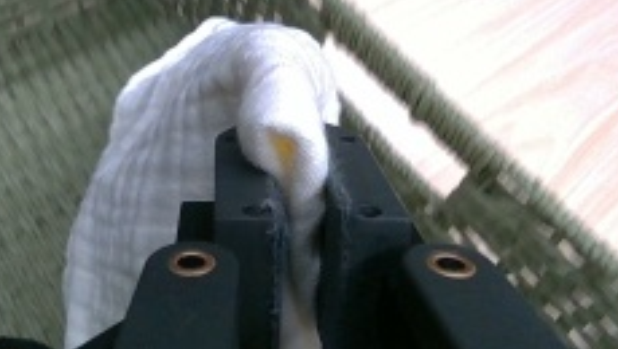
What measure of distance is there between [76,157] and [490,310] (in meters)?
0.264

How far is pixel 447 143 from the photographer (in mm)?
216

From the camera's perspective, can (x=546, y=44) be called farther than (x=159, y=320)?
Yes

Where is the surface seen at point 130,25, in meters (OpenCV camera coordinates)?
(-0.108, -0.090, 0.336)

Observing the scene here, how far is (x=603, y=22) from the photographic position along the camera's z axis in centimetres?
42.9

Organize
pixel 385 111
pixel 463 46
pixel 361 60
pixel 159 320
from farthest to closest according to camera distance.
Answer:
pixel 463 46 > pixel 385 111 > pixel 361 60 > pixel 159 320

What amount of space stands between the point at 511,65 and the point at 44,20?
0.293 m

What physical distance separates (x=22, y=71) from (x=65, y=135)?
51 mm

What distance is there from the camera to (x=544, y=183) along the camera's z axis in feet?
1.155

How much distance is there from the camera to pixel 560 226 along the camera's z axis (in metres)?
0.199

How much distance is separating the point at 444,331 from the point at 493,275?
14 mm

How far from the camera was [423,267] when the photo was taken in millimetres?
74

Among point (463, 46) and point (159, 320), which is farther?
point (463, 46)

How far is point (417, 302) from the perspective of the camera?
7.0cm

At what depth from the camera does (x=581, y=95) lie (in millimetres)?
391

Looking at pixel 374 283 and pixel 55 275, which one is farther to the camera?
pixel 55 275

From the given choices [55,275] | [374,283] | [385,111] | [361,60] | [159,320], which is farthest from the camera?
[385,111]

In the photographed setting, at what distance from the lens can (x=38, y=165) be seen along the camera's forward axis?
0.928ft

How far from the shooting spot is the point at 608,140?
377mm

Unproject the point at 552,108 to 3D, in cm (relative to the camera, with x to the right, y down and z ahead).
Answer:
(14.8, -4.2, 38.0)

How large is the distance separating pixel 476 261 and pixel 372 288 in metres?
0.015

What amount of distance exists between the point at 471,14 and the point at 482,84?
0.060 m

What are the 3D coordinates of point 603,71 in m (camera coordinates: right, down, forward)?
(0.191, -0.069, 0.405)
